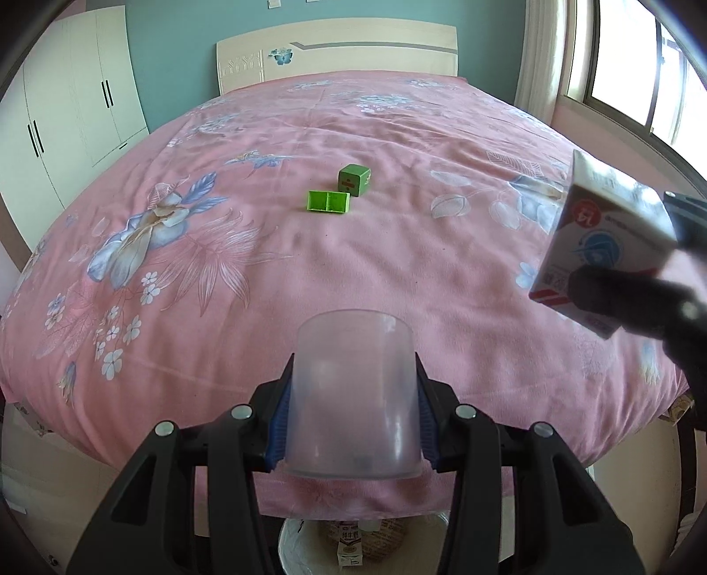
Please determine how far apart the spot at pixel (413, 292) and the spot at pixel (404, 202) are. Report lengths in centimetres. 13.8 centimeters.
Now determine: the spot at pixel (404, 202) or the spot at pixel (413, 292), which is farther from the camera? The spot at pixel (404, 202).
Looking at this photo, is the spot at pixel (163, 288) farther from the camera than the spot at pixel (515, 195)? No.
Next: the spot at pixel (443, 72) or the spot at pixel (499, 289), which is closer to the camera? The spot at pixel (499, 289).
